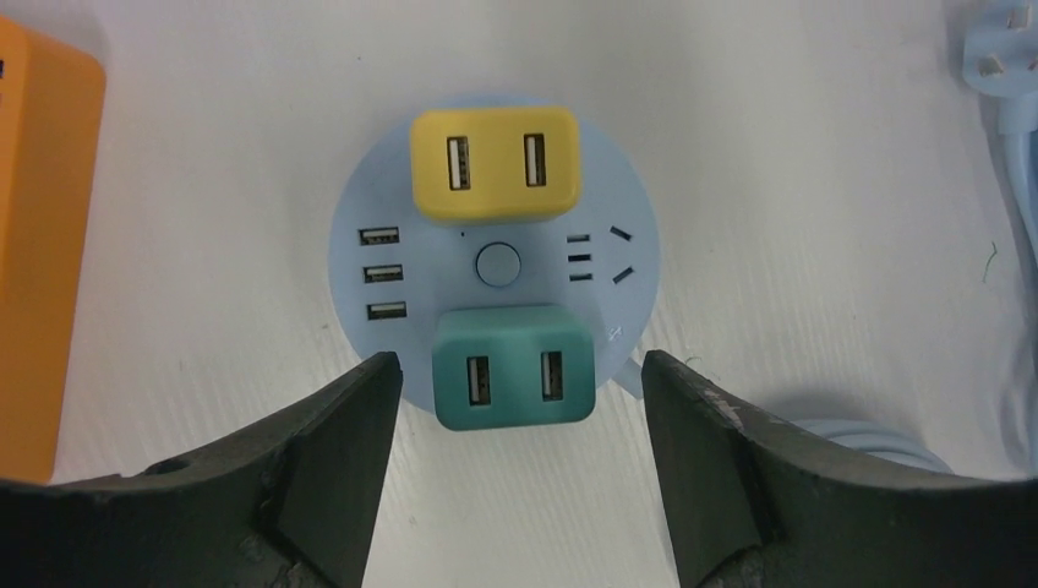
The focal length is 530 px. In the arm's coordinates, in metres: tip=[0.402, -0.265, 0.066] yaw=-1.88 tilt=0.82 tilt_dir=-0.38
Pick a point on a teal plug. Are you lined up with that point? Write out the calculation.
Teal plug: pixel (513, 352)
Where the gripper would land if it went straight down: (520, 362)
Offset right in the image ~ -0.003 m
Offset up in the image ~ 0.005 m
Image right, in the arm's axes = (cos(yaw), sin(yaw)) = (cos(-1.88), sin(-1.88)) = (-0.304, -0.953)
Image up, in the arm's axes = (-sin(yaw), cos(yaw)) = (0.953, -0.304)
Move = offset right * image right + offset up * image up = -0.003 * (-0.304, -0.953) + 0.005 * (0.953, -0.304) = (0.006, 0.001) m
Target = tip + move = (0.402, -0.265) + (0.006, 0.001) = (0.408, -0.264) m
Length of the move = sqrt(0.006**2 + 0.001**2) = 0.006 m
Lined up (within 0.02 m)? 0.006 < 0.02, so yes
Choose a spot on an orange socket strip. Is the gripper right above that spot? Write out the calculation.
Orange socket strip: pixel (52, 76)
Where the gripper would land if it went straight down: (520, 362)
Offset right in the image ~ -0.140 m
Offset up in the image ~ 0.087 m
Image right, in the arm's axes = (cos(yaw), sin(yaw)) = (cos(-1.88), sin(-1.88)) = (-0.304, -0.953)
Image up, in the arm's axes = (-sin(yaw), cos(yaw)) = (0.953, -0.304)
Move = offset right * image right + offset up * image up = -0.140 * (-0.304, -0.953) + 0.087 * (0.953, -0.304) = (0.125, 0.107) m
Target = tip + move = (0.402, -0.265) + (0.125, 0.107) = (0.527, -0.158) m
Length of the move = sqrt(0.125**2 + 0.107**2) = 0.165 m
Lined up (within 0.02 m)? 0.165 >= 0.02, so no
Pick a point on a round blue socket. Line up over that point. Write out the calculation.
Round blue socket: pixel (405, 268)
Where the gripper would land if it went straight down: (520, 362)
Offset right in the image ~ -0.035 m
Offset up in the image ~ 0.027 m
Image right, in the arm's axes = (cos(yaw), sin(yaw)) = (cos(-1.88), sin(-1.88)) = (-0.304, -0.953)
Image up, in the arm's axes = (-sin(yaw), cos(yaw)) = (0.953, -0.304)
Move = offset right * image right + offset up * image up = -0.035 * (-0.304, -0.953) + 0.027 * (0.953, -0.304) = (0.036, 0.025) m
Target = tip + move = (0.402, -0.265) + (0.036, 0.025) = (0.438, -0.240) m
Length of the move = sqrt(0.036**2 + 0.025**2) = 0.044 m
Lined up already (within 0.02 m)? 0.044 >= 0.02, so no
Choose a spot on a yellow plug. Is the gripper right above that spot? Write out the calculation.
Yellow plug: pixel (495, 156)
Where the gripper would land if it went straight down: (520, 362)
Offset right in the image ~ -0.006 m
Offset up in the image ~ 0.053 m
Image right, in the arm's axes = (cos(yaw), sin(yaw)) = (cos(-1.88), sin(-1.88)) = (-0.304, -0.953)
Image up, in the arm's axes = (-sin(yaw), cos(yaw)) = (0.953, -0.304)
Move = offset right * image right + offset up * image up = -0.006 * (-0.304, -0.953) + 0.053 * (0.953, -0.304) = (0.052, -0.010) m
Target = tip + move = (0.402, -0.265) + (0.052, -0.010) = (0.454, -0.275) m
Length of the move = sqrt(0.052**2 + (-0.010)**2) = 0.053 m
Lined up (within 0.02 m)? 0.053 >= 0.02, so no
